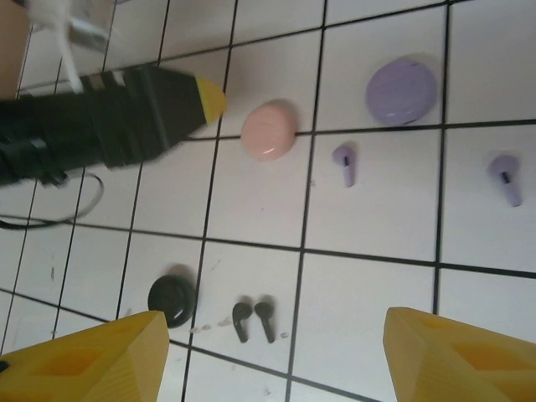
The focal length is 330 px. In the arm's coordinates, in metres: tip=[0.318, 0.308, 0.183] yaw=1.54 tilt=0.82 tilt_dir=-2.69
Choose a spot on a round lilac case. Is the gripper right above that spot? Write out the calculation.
Round lilac case: at (403, 88)
Spot straight below the gripper: (377, 299)
Offset right in the picture ≈ 0.036 m
Offset up in the picture ≈ 0.148 m
Picture right, in the arm's axes = (cos(yaw), sin(yaw)) = (cos(1.54), sin(1.54)) = (0.031, 1.000)
Picture up, in the arm's axes = (-sin(yaw), cos(yaw)) = (-1.000, 0.031)
Move = offset right × picture right + offset up × picture up = 0.036 × (0.031, 1.000) + 0.148 × (-1.000, 0.031) = (-0.147, 0.041) m
New position = tip + move = (0.318, 0.308) + (-0.147, 0.041) = (0.171, 0.349) m
Distance to move = √((-0.147)² + 0.041²) = 0.153 m
Lined up (within 0.02 m)? 0.153 ≥ 0.02, so no
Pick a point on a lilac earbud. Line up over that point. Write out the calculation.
Lilac earbud: at (343, 155)
Spot straight below the gripper: (377, 299)
Offset right in the picture ≈ -0.012 m
Offset up in the picture ≈ 0.109 m
Picture right, in the arm's axes = (cos(yaw), sin(yaw)) = (cos(1.54), sin(1.54)) = (0.031, 1.000)
Picture up, in the arm's axes = (-sin(yaw), cos(yaw)) = (-1.000, 0.031)
Move = offset right × picture right + offset up × picture up = -0.012 × (0.031, 1.000) + 0.109 × (-1.000, 0.031) = (-0.109, -0.009) m
New position = tip + move = (0.318, 0.308) + (-0.109, -0.009) = (0.209, 0.299) m
Distance to move = √((-0.109)² + (-0.009)²) = 0.109 m
Lined up to begin with (within 0.02 m)? 0.109 ≥ 0.02, so no
